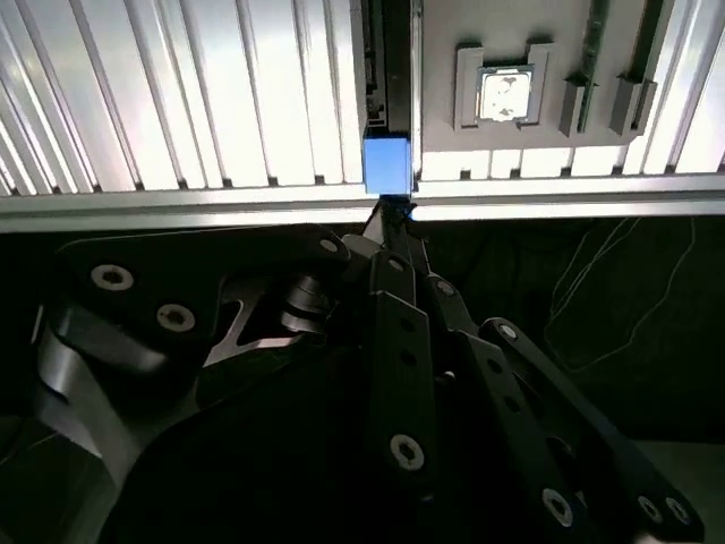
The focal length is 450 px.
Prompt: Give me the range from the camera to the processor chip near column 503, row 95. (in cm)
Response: 30.7

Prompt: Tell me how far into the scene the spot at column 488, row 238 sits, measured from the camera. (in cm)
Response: 131.0

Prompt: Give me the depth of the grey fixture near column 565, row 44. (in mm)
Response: 298

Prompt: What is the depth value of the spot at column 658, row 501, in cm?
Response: 8.2

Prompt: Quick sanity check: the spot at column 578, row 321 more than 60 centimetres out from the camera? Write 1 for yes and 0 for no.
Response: 1

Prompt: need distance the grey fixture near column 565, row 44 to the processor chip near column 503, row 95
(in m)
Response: 0.051

